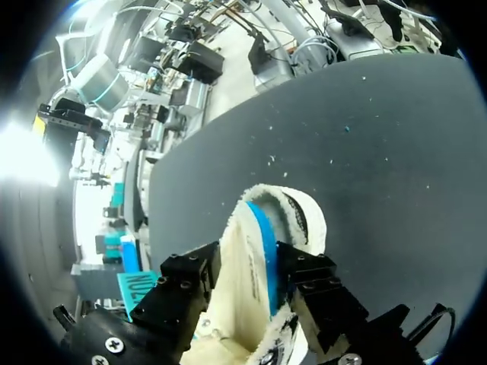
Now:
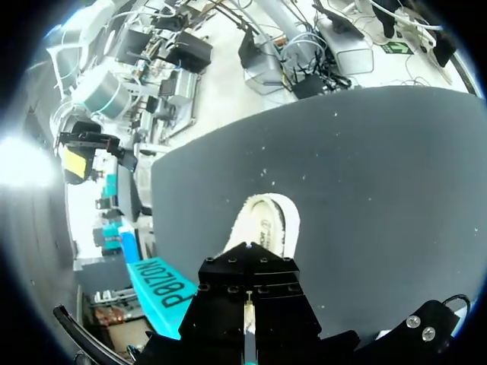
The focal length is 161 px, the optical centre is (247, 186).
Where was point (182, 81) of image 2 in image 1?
[193, 91]
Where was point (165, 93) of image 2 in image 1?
[176, 102]
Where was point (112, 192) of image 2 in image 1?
[119, 201]
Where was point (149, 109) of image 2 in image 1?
[160, 119]
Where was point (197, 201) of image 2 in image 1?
[190, 206]
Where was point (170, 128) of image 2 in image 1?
[180, 139]
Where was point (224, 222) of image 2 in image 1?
[219, 232]
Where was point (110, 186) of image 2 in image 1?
[117, 195]
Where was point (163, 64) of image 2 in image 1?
[176, 74]
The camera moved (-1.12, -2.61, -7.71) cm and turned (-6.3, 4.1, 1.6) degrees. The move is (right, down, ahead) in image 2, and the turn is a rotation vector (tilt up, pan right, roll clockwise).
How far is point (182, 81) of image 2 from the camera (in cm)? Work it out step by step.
Same point in image 1: (193, 91)
Lens distortion: too large to triangulate
Depth by eye ≈ 148.9 cm
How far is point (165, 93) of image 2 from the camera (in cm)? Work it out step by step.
Same point in image 1: (176, 102)
Lens distortion: too large to triangulate
Depth by eye ≈ 139.8 cm
